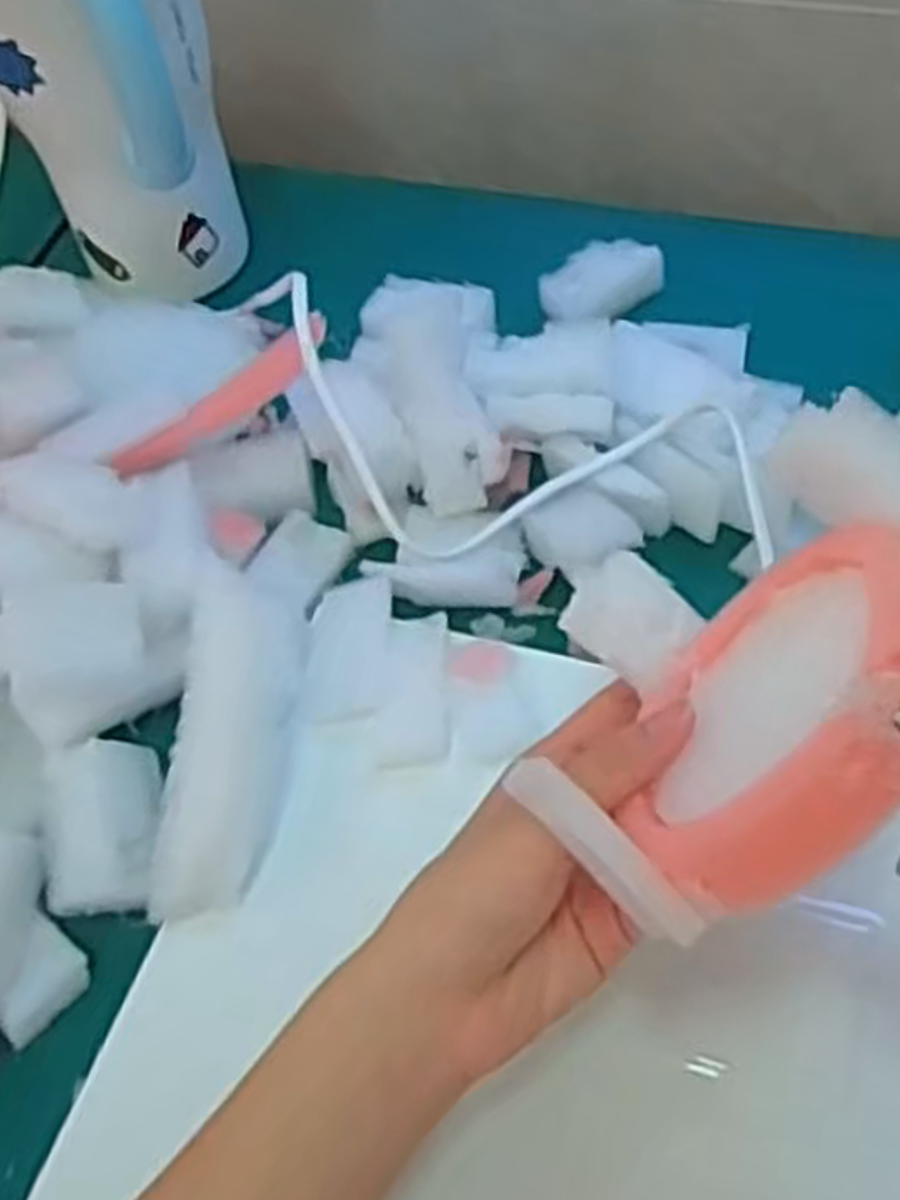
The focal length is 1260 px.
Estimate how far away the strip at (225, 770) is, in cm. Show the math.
Edges: (241, 573), (187, 919)
Physical size ≈ 11.8 cm
Size in pixels = √((241 − 187)² + (919 − 573)²) = 350 px
Distance = focal length × physical size ÷ size in pixels = 1260 × 11.8 ÷ 350 = 42.5 cm
